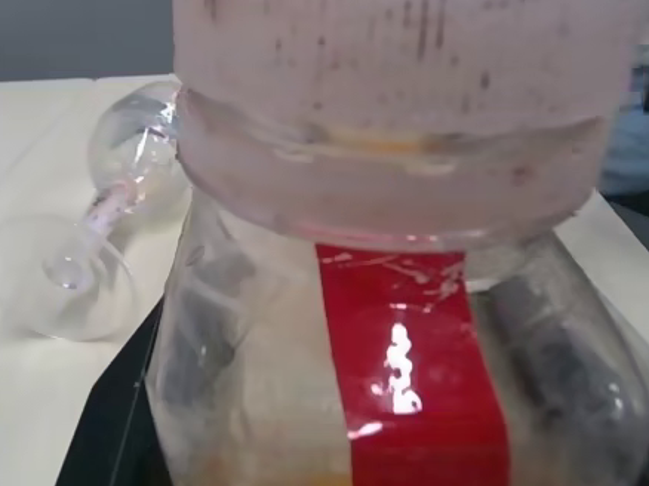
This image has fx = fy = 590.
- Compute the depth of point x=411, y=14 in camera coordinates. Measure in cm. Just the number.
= 5.6
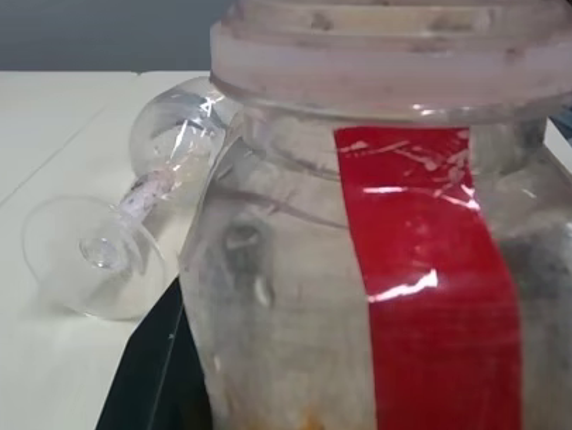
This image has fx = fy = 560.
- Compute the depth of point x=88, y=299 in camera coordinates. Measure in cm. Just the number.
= 29.0
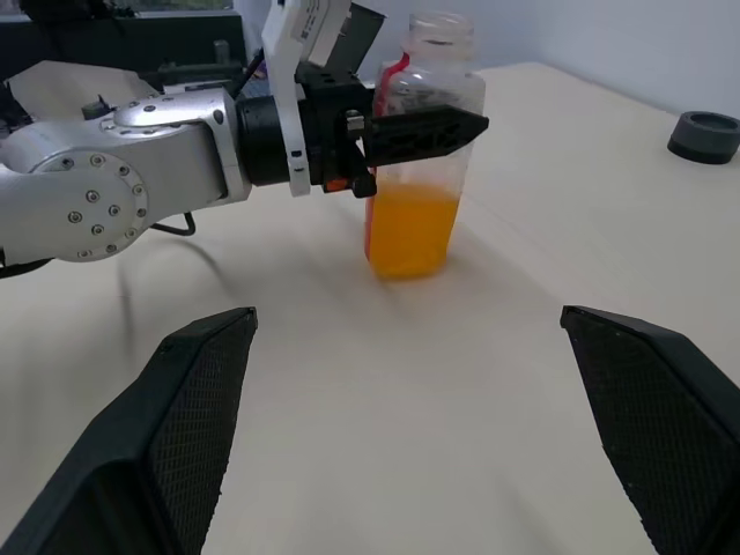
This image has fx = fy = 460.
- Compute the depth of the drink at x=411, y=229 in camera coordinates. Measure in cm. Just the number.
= 30.1
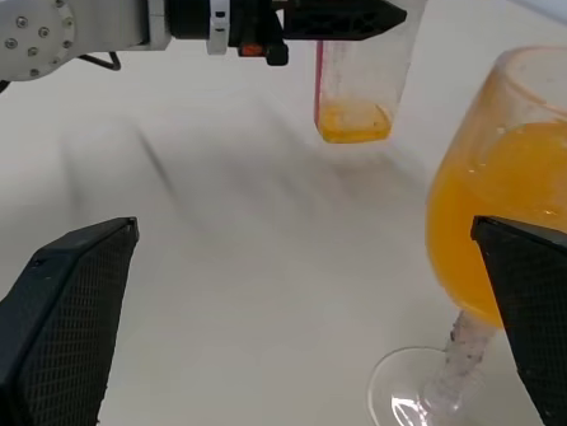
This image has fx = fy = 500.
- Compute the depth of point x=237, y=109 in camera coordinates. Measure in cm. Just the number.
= 45.6
